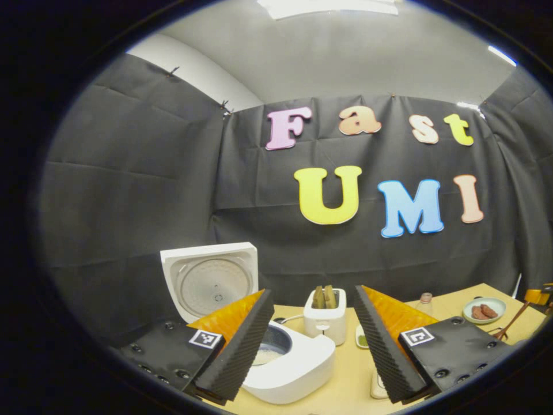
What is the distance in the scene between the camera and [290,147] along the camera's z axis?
1047 millimetres

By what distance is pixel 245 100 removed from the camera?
2432 mm

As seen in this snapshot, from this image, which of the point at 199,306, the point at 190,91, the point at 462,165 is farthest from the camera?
the point at 190,91

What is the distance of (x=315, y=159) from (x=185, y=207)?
31.03 inches

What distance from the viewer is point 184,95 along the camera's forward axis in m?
0.882

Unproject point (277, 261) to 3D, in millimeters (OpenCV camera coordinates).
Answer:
(0, 327, 940)

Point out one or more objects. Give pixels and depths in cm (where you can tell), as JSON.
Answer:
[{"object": "toaster", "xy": [326, 316], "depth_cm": 44.0}, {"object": "rice cooker", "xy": [295, 369]}]

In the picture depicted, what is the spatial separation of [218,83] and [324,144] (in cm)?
205.0

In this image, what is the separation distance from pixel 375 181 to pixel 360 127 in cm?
38.9

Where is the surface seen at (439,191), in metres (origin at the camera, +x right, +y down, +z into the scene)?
(0.809, -0.101, 0.654)

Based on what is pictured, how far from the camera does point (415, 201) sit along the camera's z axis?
0.717m

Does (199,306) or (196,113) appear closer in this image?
(199,306)

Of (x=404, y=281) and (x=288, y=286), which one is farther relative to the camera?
(x=288, y=286)

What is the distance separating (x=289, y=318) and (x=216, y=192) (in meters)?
0.936

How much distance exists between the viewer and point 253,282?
1.632ft

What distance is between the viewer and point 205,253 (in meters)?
0.395

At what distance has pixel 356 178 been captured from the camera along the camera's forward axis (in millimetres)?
849

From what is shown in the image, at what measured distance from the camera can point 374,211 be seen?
792mm
